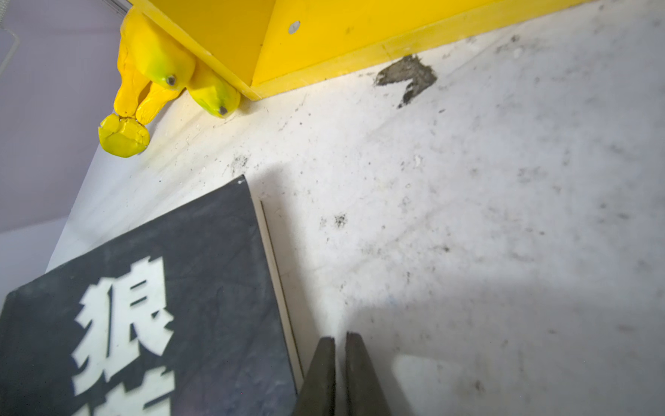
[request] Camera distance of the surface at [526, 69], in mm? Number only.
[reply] 95
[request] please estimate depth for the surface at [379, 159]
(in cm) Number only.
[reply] 12.0
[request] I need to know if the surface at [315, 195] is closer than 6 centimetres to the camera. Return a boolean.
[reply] False
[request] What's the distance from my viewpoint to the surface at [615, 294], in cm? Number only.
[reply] 6.7
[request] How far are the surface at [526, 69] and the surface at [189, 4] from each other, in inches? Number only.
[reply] 6.9
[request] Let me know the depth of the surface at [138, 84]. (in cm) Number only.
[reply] 27.4
